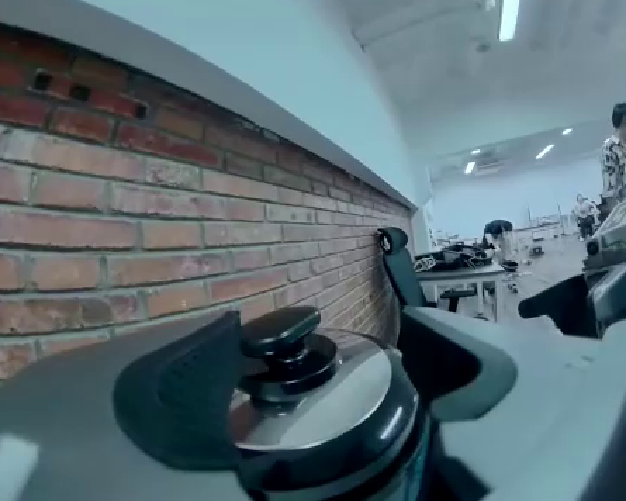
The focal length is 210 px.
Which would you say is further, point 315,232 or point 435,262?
point 435,262

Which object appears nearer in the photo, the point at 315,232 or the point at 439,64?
the point at 315,232

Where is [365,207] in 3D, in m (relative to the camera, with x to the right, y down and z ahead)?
(0.302, -0.244, 1.187)

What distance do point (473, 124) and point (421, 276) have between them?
2366 millimetres

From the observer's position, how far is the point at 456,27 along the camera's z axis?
3.781ft

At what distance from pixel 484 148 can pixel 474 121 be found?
0.40 metres

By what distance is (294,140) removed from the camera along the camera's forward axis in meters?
0.58

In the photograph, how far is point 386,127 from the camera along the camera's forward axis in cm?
146.3

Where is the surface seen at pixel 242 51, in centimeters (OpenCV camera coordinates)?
(-15.3, -40.1, 30.8)

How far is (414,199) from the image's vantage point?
232.5 cm

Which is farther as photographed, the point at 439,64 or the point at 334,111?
the point at 439,64

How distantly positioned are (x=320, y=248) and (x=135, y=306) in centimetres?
57.1

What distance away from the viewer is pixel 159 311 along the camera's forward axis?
326 millimetres

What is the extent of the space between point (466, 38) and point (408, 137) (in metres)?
1.50

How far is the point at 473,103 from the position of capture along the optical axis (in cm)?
204.7

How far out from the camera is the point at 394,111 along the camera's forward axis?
215.8 centimetres

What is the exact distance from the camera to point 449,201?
16.870 feet

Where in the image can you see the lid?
(342,389)
